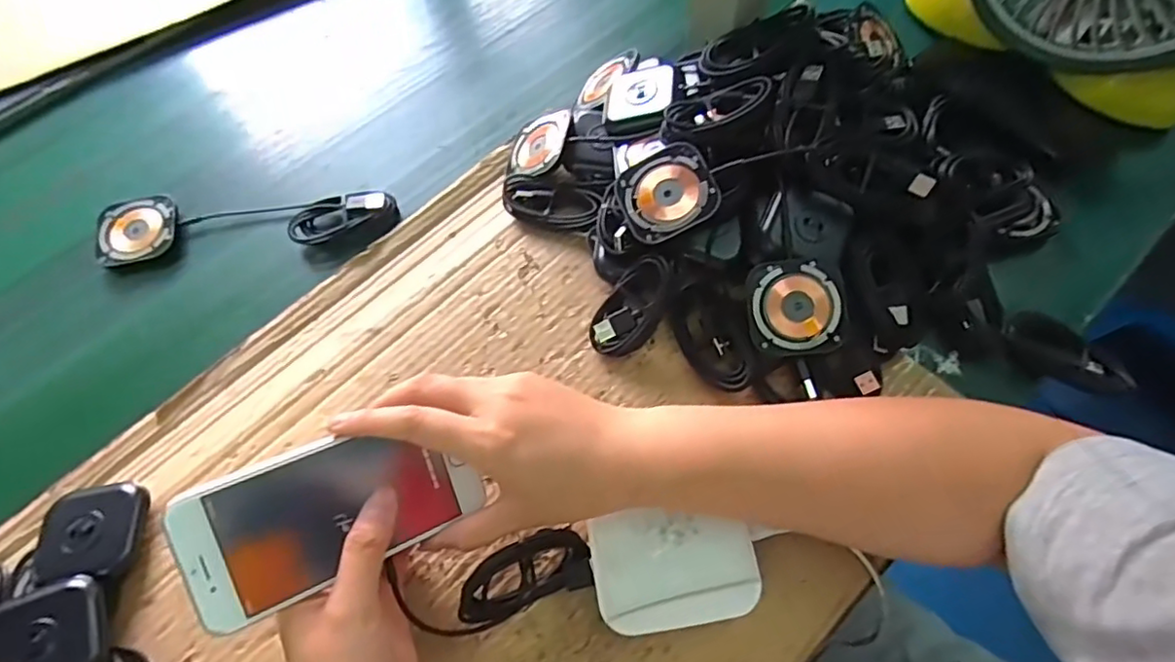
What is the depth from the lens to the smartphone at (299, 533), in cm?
29.8
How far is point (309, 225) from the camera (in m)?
0.476
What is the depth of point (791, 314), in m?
0.387
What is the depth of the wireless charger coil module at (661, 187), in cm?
40.0
